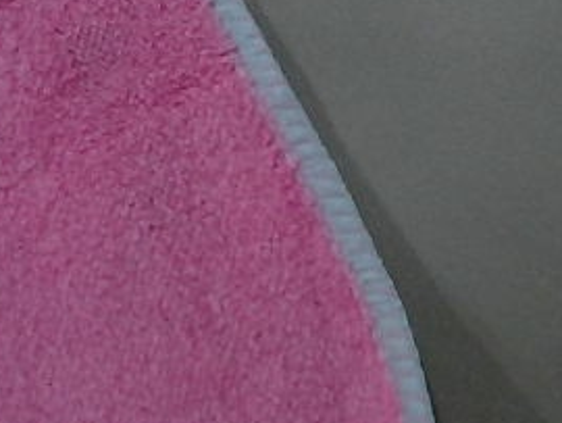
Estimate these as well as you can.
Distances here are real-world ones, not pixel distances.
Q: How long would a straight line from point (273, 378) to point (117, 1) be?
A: Measured in 3D, the distance from point (273, 378) to point (117, 1) is 8.3 centimeters.
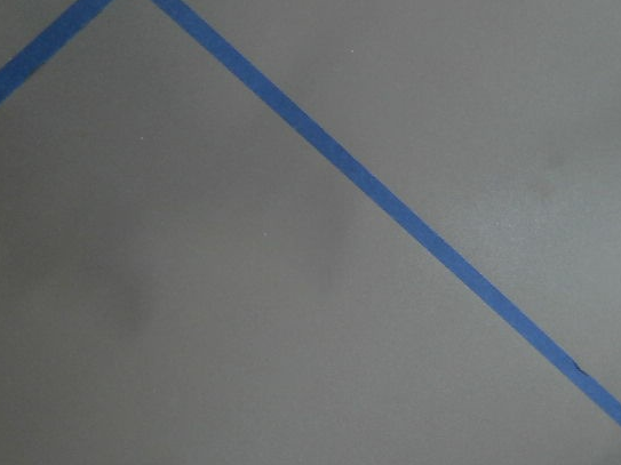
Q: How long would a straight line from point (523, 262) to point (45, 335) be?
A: Measured in 3D, the distance from point (523, 262) to point (45, 335) is 23.8 centimeters.
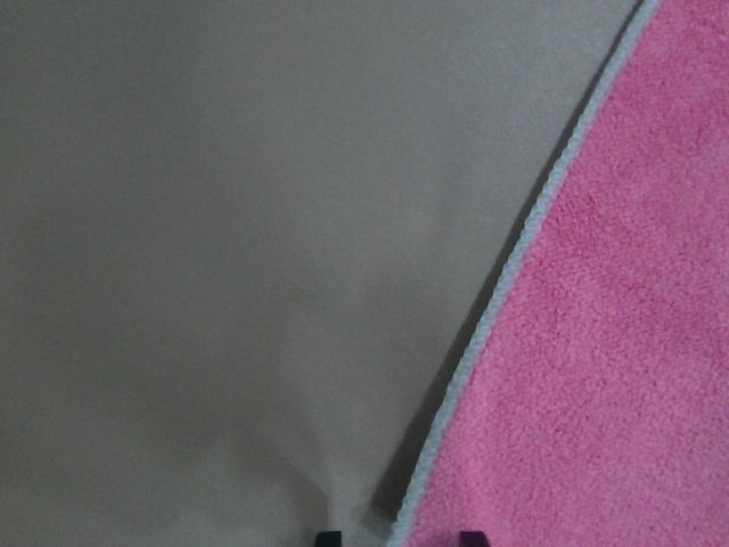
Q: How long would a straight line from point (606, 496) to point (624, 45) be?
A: Measured in 3D, the distance from point (606, 496) to point (624, 45) is 15.4 centimeters.
